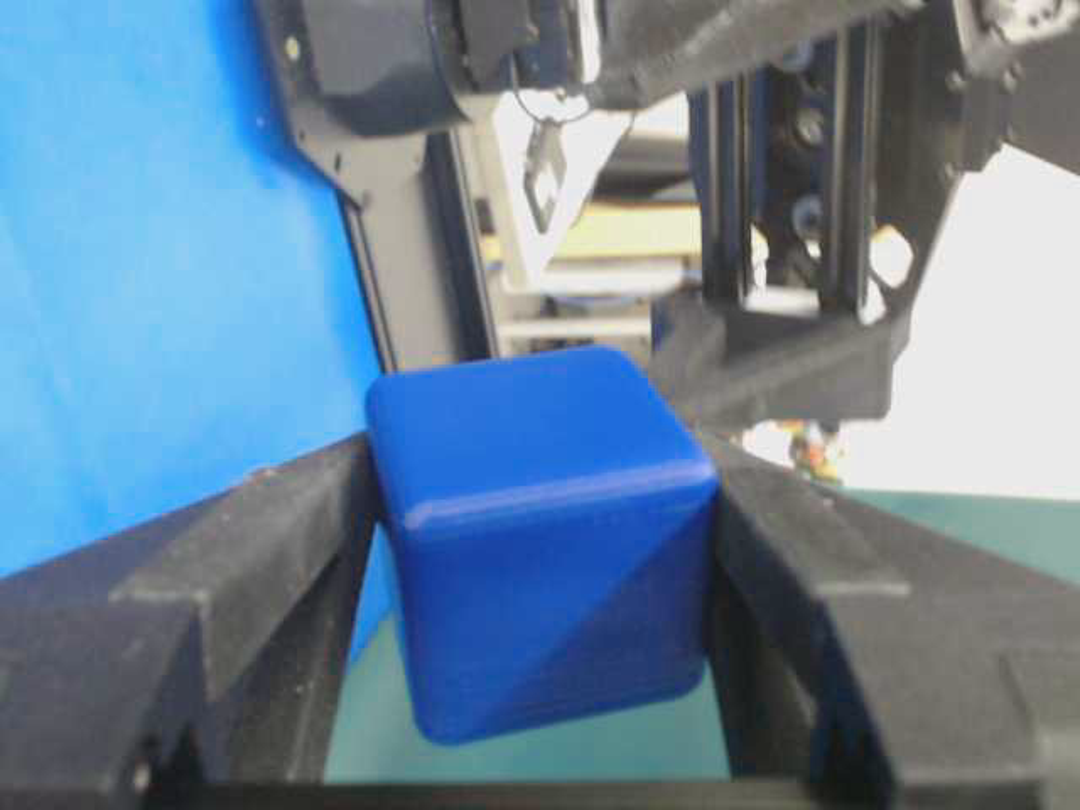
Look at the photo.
Q1. Can I get the width of the blue block at pixel (549, 490)? Use cm. Leave out the unit.
A1. 3.8

Q2. Report the depth value at the blue block at pixel (549, 490). Use cm. Leave out the unit.
A2. 12.9

